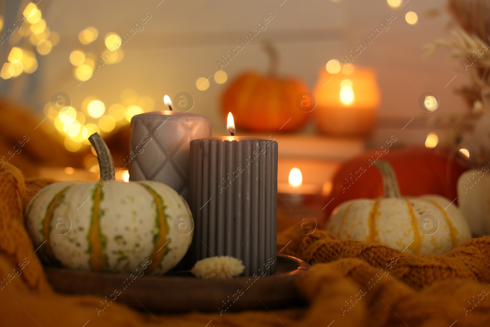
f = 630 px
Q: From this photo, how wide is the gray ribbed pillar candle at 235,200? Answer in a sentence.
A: The estimated width of the gray ribbed pillar candle at 235,200 is 7.1 centimeters.
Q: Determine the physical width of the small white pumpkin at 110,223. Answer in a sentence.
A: In reality, the small white pumpkin at 110,223 is 12.5 centimeters wide.
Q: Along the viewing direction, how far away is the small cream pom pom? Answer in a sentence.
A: From where the picture was taken, the small cream pom pom is about 48.0 centimeters away.
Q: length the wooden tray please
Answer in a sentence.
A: At its longest, the wooden tray measures roughly 17.6 centimeters.
